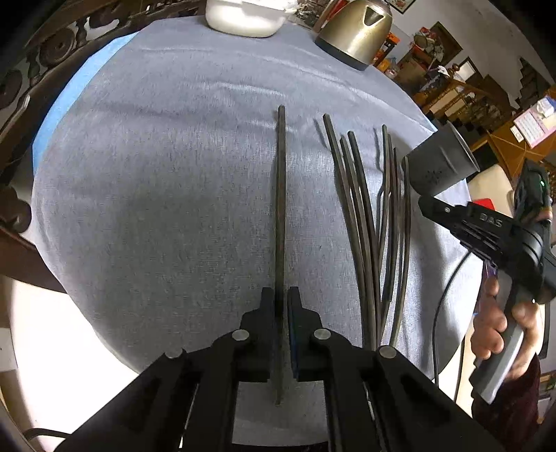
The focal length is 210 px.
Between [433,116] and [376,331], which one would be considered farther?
[433,116]

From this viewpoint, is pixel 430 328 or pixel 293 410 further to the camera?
pixel 430 328

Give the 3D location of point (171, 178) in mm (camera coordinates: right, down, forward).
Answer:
(-72, -42, 129)

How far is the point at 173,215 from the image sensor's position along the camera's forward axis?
123 millimetres

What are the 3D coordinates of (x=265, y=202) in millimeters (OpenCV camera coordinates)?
(-9, -26, 151)

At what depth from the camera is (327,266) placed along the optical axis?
15.3 cm

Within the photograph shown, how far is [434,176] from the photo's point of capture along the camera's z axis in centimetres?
21.4

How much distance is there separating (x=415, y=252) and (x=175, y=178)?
0.24 metres

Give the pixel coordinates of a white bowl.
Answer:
(243, 17)

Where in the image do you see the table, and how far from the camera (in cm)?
[156,173], 12.6 cm

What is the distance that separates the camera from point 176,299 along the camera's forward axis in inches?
4.29

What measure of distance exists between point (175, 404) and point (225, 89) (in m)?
0.24

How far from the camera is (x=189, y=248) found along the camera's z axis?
12.1cm

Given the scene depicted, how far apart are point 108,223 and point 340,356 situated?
14.4 centimetres

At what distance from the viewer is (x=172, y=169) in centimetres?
13.1

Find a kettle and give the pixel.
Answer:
[354, 31]

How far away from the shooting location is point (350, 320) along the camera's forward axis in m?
0.15

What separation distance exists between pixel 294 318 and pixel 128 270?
9.7 centimetres

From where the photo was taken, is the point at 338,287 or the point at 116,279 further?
the point at 338,287

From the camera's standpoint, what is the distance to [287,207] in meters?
0.16
